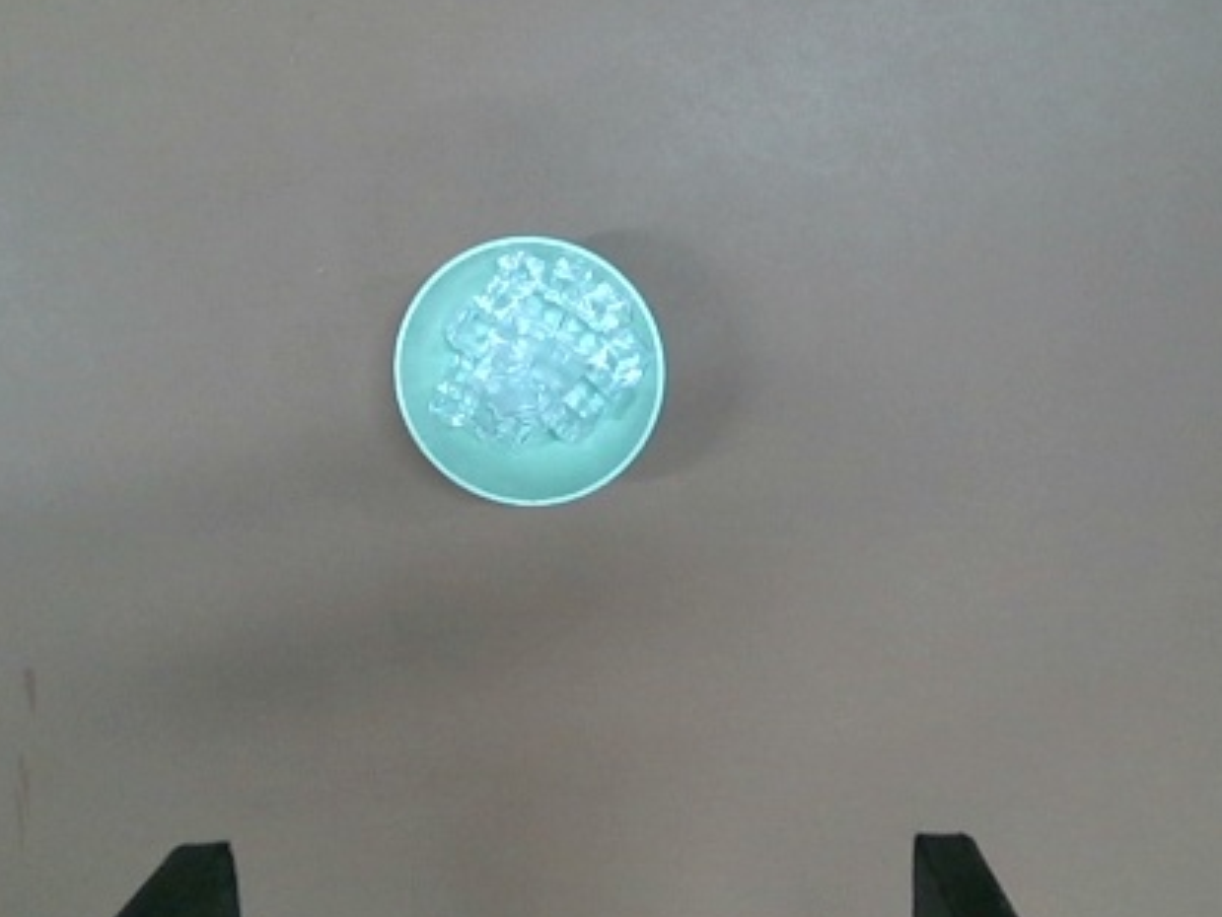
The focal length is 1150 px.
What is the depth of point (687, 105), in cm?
59.0
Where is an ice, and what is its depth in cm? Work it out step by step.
Position in the image: (534, 356)
Opposite edges: (447, 330), (643, 377)
Span in pixels = √((643 − 447)² + (377 − 330)²) = 202 px
True span ≈ 10.3 cm
Depth = focal length × true span ÷ span in pixels = 1150 × 10.3 ÷ 202 = 58.6 cm
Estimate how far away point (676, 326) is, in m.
0.610
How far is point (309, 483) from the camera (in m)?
0.630
